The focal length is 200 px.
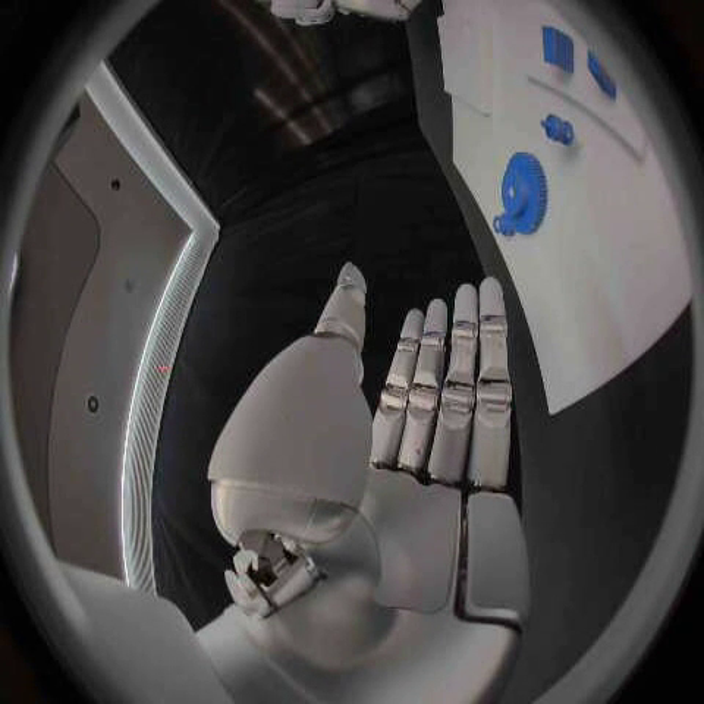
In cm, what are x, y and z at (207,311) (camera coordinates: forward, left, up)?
(118.2, 104.7, 23.4)

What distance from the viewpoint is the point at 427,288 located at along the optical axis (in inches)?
27.22

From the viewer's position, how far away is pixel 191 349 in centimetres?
112.1

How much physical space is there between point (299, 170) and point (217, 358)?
119.5 cm

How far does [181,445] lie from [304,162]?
67.91 inches

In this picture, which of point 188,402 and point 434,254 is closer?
point 434,254

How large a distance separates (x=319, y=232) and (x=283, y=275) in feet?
0.866

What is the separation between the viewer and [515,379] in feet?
0.667

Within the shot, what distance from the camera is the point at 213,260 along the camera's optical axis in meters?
1.431

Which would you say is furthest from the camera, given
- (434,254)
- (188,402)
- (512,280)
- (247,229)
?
(247,229)

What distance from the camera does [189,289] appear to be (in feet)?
4.390

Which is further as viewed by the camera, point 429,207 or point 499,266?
point 429,207

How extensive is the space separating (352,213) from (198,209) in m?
1.621

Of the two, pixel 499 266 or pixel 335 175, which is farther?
pixel 335 175

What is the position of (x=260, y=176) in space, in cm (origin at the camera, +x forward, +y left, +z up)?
(124.8, 75.1, 112.2)

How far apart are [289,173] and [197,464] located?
1662mm

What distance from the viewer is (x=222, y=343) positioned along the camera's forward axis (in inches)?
39.25

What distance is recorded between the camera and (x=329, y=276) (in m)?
0.864

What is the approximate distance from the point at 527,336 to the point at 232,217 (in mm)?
2194

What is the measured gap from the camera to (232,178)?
1236 mm

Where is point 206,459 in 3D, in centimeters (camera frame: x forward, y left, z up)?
(78.7, 75.2, -43.5)

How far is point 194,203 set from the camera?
4.330 feet

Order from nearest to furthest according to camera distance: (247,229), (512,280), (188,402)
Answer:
(512,280) → (188,402) → (247,229)
